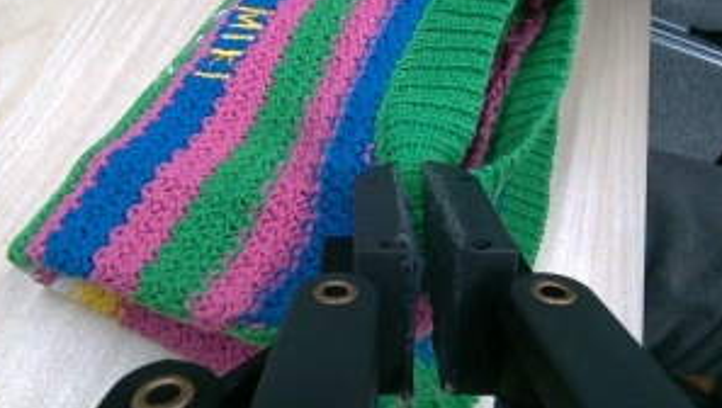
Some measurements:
nearer the camera? pixel <54, 156> or pixel <560, 156>
Format: JSON
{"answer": "pixel <54, 156>"}
Pixel <142, 270> is how far from the camera? (in m) Format: JSON
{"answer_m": 0.127}
How far is pixel <625, 299> from where the picture was taken? (in m) Format: JSON
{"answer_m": 0.175}
What's the depth to pixel <300, 49>? (in m) Format: JSON
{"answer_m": 0.155}
Along the viewing direction, how far away is pixel <521, 146>? (in m) Format: JSON
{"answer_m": 0.119}
How far away from the viewer does pixel <715, 76> sit? (in m) Format: JSON
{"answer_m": 1.416}
Estimate, in the real 3D scene, the distance from pixel <300, 49> to pixel <521, 146>. (in m) Format: JSON
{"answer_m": 0.073}
Could you tell me how far apart pixel <715, 76> and pixel <54, 156> really are? (in m) Format: JSON
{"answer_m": 1.679}
